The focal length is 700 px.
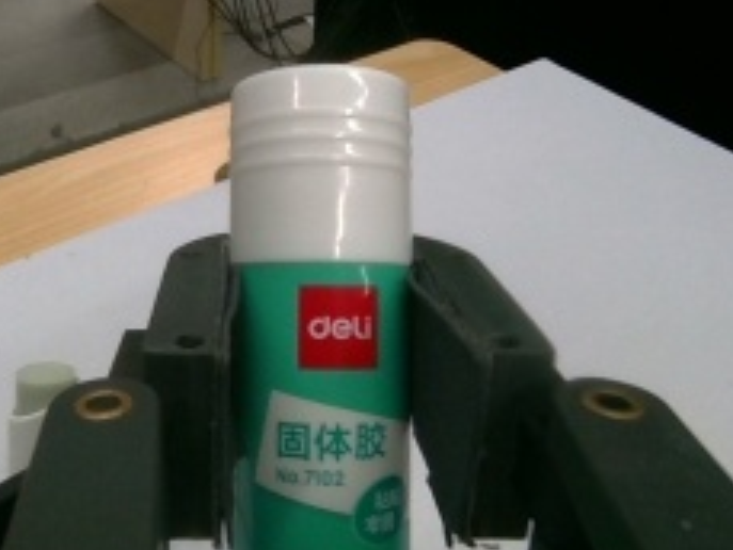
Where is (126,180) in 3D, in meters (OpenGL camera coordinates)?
(-0.142, 0.056, -0.395)

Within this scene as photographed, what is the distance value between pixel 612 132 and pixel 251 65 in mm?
1440

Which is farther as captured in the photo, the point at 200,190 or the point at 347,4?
the point at 347,4

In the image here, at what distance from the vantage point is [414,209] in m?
0.384

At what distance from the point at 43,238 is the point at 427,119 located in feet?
0.811

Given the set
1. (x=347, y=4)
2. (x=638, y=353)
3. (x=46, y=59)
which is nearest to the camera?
(x=638, y=353)

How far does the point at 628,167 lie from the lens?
442 mm

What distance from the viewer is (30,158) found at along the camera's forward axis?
1378mm

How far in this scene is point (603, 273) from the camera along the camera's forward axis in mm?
366

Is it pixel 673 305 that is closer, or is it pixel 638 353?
pixel 638 353

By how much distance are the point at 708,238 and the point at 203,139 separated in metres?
0.294

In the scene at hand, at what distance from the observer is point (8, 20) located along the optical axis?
1810mm

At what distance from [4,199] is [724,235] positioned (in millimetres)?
394

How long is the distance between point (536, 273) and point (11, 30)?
1893 millimetres

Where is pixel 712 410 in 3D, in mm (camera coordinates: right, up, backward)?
(139, -55, -312)

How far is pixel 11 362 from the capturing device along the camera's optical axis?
0.869 ft

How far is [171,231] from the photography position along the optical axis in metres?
0.338

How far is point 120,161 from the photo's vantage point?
40.6cm

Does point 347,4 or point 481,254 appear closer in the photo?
point 481,254

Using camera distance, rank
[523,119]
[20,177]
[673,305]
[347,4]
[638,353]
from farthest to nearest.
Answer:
1. [347,4]
2. [523,119]
3. [20,177]
4. [673,305]
5. [638,353]

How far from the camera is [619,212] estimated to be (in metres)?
0.408

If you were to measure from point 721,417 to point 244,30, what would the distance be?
166.2cm

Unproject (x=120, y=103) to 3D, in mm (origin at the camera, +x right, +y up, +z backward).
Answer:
(-586, 409, -1576)
